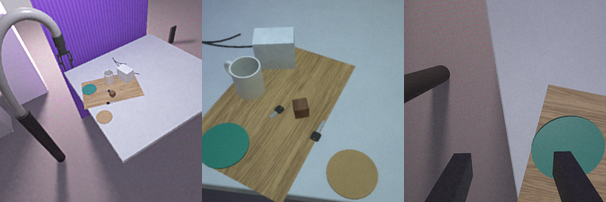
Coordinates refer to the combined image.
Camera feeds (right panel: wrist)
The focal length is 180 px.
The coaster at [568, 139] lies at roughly 0.242 meters from the camera.
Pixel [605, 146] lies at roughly 0.243 meters from the camera.
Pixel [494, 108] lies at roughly 1.010 meters from the camera.
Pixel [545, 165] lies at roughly 0.256 meters from the camera.
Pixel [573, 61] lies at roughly 0.214 meters from the camera.
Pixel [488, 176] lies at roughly 1.154 meters from the camera.
